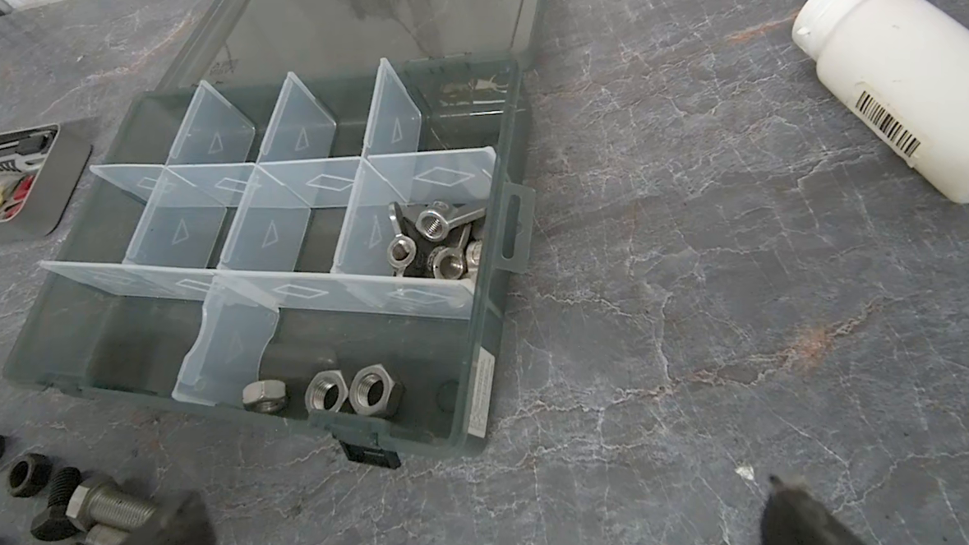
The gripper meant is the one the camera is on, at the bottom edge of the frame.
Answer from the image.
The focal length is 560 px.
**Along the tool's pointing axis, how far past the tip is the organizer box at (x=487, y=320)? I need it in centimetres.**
14.7 cm

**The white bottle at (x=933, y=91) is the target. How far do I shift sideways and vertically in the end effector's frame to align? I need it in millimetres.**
Right 183 mm; up 27 mm

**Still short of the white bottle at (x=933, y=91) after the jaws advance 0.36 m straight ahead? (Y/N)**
N

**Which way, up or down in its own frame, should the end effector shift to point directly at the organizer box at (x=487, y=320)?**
Down

